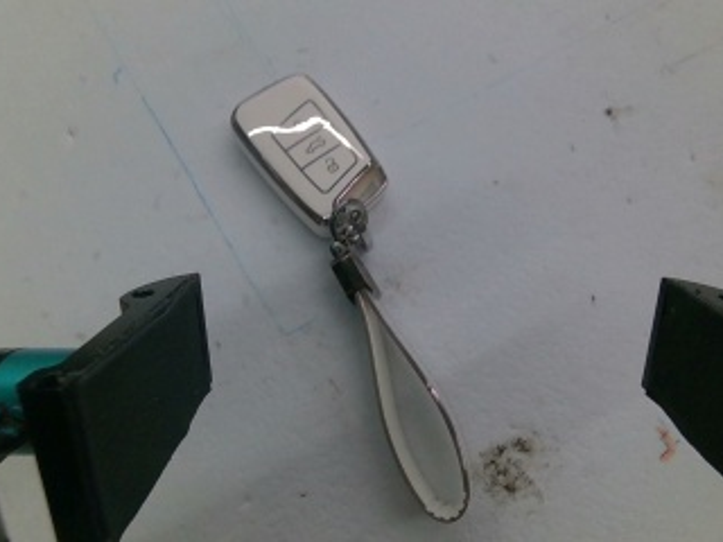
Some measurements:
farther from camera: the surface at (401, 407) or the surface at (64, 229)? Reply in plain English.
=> The surface at (64, 229) is the more distant one.
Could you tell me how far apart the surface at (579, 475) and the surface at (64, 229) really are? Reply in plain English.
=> 0.210 meters
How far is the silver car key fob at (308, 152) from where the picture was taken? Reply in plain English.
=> Around 0.187 meters.
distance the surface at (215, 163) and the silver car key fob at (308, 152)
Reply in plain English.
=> It's about 0.045 meters.
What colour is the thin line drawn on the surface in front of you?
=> Blue.
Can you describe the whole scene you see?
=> A white key fob with silver trim lies on a pale, scuffed surface, with a strap loop attached to it by metal hardware. Two black gripper fingers show at the left and right edges, with a bit of teal beside the left one. The surface has faint blue lines, a dark smudge near the end of the strap and a small reddish mark on the right.
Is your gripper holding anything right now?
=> No, it's empty.
